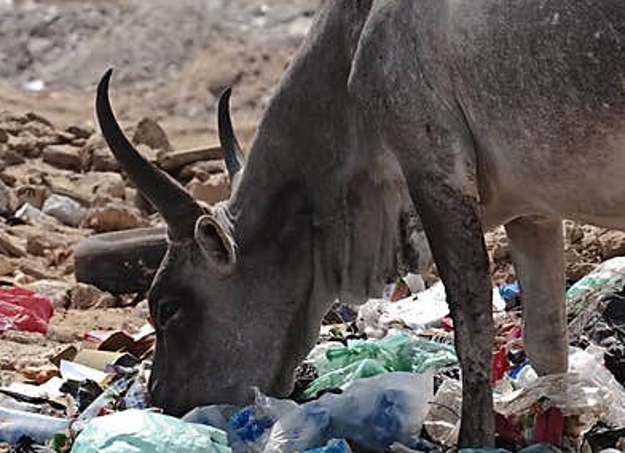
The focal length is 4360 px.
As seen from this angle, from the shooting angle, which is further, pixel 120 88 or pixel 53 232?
pixel 120 88

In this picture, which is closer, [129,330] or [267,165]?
[267,165]

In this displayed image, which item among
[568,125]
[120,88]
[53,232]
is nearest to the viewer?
[568,125]

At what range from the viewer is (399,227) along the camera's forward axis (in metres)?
15.8

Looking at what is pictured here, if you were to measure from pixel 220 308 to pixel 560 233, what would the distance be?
128 cm

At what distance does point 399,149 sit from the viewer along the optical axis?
14.7 meters

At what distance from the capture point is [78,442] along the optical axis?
13824 mm

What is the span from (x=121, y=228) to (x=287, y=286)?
7486 millimetres

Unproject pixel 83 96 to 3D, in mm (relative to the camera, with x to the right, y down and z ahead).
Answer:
(-1810, -1028, 34594)

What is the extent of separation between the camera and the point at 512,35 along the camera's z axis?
13.9 meters

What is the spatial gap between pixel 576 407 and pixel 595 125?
177 centimetres

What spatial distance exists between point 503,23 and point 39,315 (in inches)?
223

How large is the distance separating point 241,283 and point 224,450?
1864 millimetres

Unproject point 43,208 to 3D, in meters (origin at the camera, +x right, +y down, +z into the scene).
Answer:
(-1.49, -0.10, 24.31)

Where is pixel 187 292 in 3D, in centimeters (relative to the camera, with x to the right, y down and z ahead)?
(-45, 24, 1584)

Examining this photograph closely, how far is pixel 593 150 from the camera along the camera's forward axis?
13687 millimetres

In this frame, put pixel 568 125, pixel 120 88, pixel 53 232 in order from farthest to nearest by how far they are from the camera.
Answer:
1. pixel 120 88
2. pixel 53 232
3. pixel 568 125

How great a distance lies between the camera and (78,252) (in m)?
20.6

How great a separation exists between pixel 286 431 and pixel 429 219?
87 centimetres

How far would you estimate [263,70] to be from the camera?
3343 centimetres

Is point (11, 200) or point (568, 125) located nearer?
point (568, 125)

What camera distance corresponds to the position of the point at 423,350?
1663cm

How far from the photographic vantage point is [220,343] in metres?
15.7
